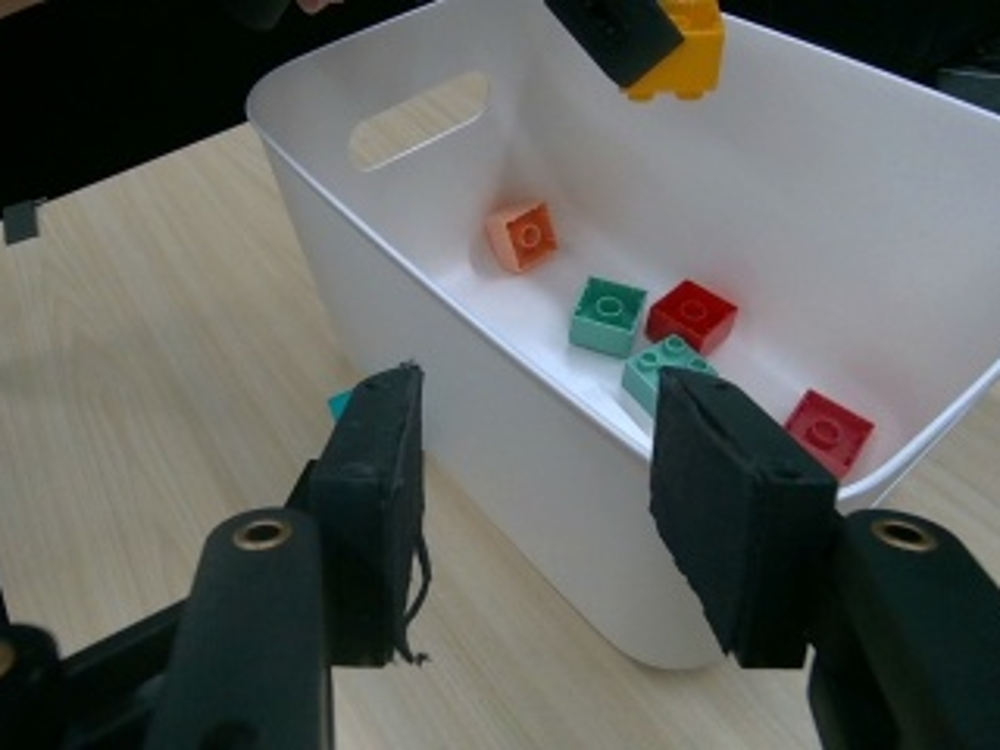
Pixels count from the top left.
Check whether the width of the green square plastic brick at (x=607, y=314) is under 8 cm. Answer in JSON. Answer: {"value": true}
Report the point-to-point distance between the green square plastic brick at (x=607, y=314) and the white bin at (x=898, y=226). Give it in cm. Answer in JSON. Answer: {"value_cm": 13.5}
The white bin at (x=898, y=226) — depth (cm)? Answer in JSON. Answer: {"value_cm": 26.0}
